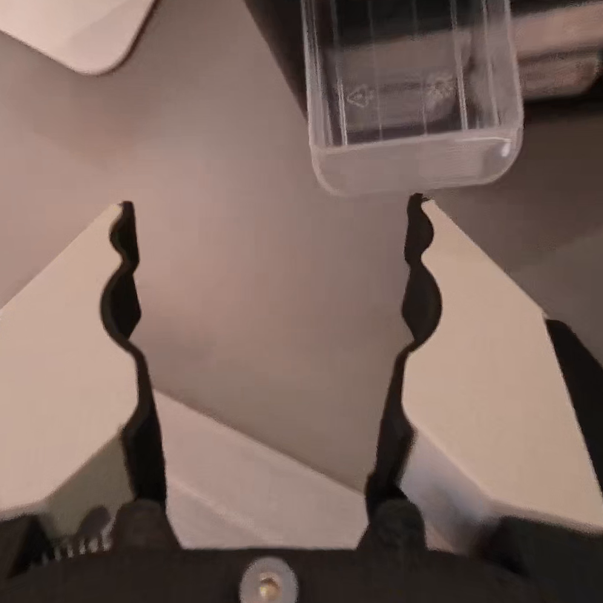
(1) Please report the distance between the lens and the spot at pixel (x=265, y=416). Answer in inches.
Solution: 12 inches from the camera.
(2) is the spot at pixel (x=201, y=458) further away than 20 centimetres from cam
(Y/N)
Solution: Y
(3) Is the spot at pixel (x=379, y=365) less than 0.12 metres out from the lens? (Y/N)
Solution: N
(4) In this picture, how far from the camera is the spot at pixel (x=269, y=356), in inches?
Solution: I'd say 12 inches.
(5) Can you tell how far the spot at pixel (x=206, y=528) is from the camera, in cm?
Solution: The depth is 31 centimetres.
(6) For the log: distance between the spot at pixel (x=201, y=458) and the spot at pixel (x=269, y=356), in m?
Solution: It's about 0.08 metres.
